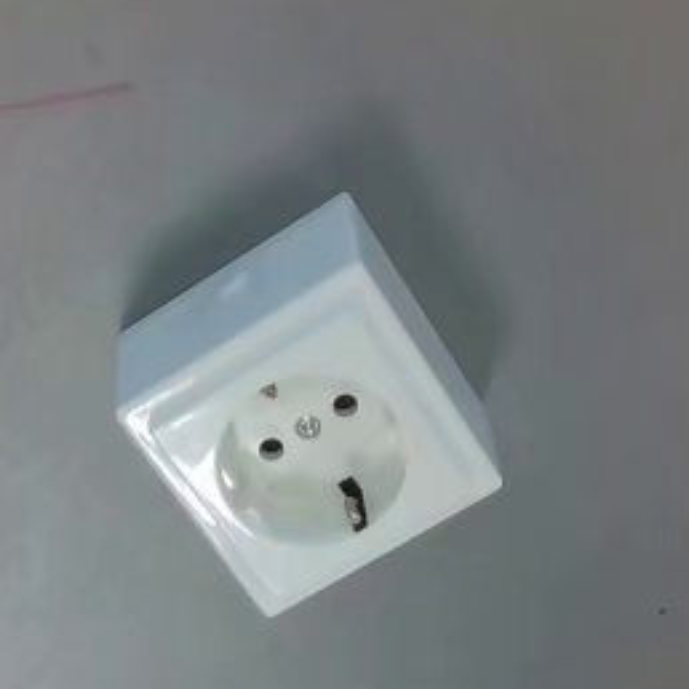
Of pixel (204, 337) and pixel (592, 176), pixel (592, 176) is lower.
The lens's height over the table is 35.4 centimeters.
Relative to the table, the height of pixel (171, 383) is 4.6 centimeters.
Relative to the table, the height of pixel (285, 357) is 4.9 centimeters.
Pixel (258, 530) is 4.8 centimeters above the table.
